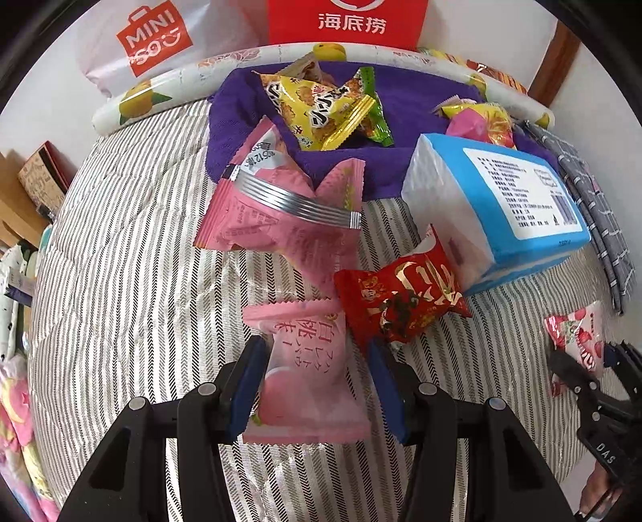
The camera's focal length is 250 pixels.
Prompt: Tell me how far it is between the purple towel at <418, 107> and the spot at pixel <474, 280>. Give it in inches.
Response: My estimate is 9.8 inches.

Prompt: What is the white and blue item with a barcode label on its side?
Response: A pack of tissues

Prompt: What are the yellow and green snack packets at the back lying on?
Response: They are lying on a purple cloth.

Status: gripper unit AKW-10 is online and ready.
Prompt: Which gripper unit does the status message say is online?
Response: The status message says unit AKW-10 is online.

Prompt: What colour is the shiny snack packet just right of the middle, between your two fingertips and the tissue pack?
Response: That packet is red.

